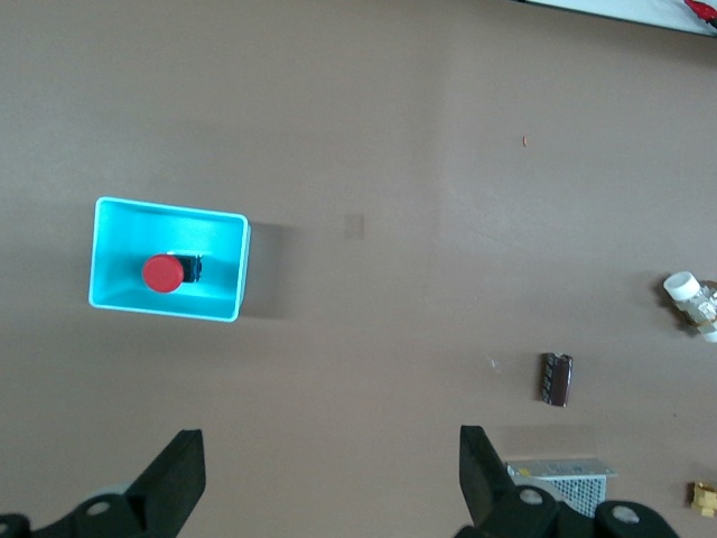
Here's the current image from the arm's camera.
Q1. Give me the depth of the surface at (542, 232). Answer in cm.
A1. 53.7 cm

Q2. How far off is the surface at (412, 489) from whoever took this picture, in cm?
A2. 55.4 cm

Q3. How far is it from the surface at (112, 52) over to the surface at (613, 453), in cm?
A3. 78.4 cm

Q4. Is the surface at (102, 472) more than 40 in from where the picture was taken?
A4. no

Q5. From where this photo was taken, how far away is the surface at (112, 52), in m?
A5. 0.466 m

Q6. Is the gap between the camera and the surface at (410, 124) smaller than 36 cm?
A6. no

